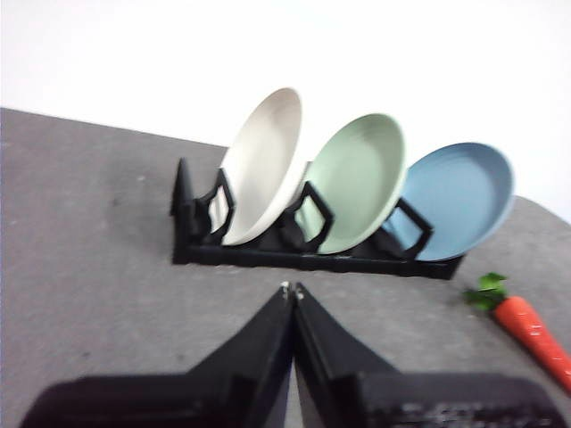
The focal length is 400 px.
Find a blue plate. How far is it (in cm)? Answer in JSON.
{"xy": [464, 199], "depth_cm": 58.1}
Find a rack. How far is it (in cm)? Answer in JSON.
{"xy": [268, 257], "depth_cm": 49.0}
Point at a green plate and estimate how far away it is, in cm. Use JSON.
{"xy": [356, 183], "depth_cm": 54.6}
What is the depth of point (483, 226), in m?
0.528
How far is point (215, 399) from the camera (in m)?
0.053
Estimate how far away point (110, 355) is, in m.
0.327
